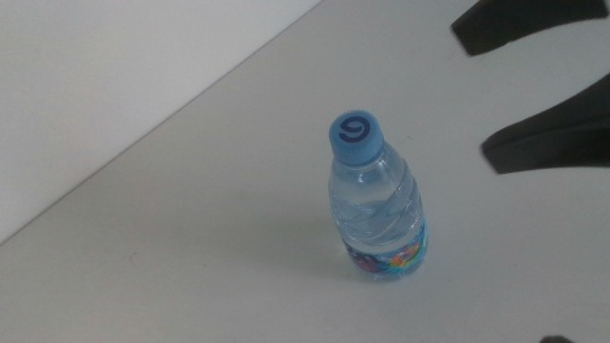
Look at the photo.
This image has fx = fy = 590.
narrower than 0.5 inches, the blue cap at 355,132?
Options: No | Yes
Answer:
No
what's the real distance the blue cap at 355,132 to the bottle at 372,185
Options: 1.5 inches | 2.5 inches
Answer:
1.5 inches
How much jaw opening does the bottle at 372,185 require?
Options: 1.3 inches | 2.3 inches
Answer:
2.3 inches
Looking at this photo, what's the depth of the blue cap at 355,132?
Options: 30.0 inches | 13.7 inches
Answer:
13.7 inches
